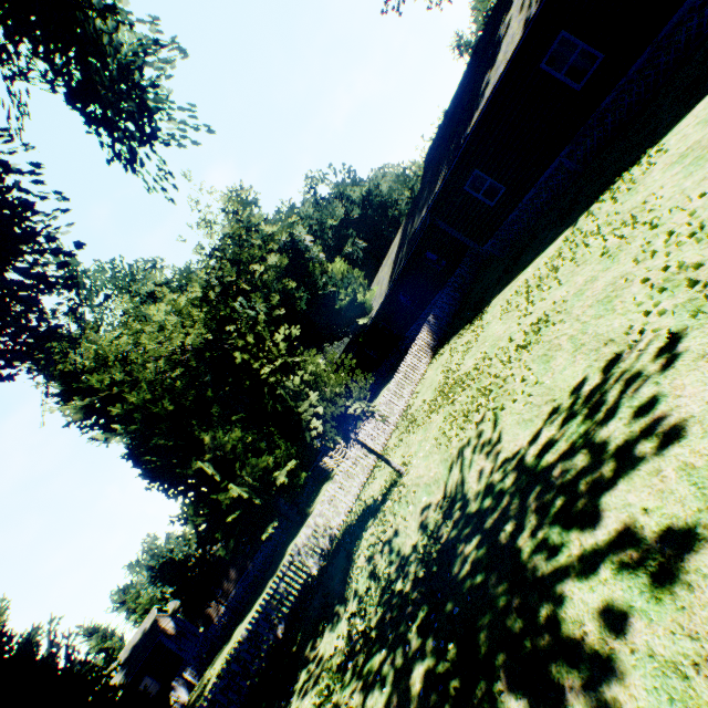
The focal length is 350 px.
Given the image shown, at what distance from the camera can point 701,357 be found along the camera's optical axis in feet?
12.3

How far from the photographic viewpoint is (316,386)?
406 inches

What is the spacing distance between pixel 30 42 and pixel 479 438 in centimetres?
2050

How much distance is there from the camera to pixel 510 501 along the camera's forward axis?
18.0ft

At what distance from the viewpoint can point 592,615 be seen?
3.20m

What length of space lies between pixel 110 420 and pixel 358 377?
2483 cm

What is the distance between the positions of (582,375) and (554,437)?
1.16m

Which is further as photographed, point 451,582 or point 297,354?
point 297,354

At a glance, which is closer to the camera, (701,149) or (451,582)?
(451,582)

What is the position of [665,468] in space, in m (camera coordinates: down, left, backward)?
(1.10, -2.99, -3.40)

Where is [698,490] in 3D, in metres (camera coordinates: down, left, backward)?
(1.16, -2.92, -3.00)

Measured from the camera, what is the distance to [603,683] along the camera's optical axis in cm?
279

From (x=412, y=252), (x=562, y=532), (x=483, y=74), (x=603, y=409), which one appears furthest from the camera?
(x=412, y=252)

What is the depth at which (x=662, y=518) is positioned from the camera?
10.3 ft

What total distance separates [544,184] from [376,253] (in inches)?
1374

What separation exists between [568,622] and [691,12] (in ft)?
51.0

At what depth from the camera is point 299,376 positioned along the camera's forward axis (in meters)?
9.92

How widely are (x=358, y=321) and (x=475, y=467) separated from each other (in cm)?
2876

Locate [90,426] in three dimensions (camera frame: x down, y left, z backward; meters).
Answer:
(5.39, 19.62, -26.33)

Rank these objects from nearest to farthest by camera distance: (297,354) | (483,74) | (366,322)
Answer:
1. (297,354)
2. (483,74)
3. (366,322)

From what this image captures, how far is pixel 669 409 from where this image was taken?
147 inches

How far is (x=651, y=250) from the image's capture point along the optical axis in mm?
5734

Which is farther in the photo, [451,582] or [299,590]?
[299,590]
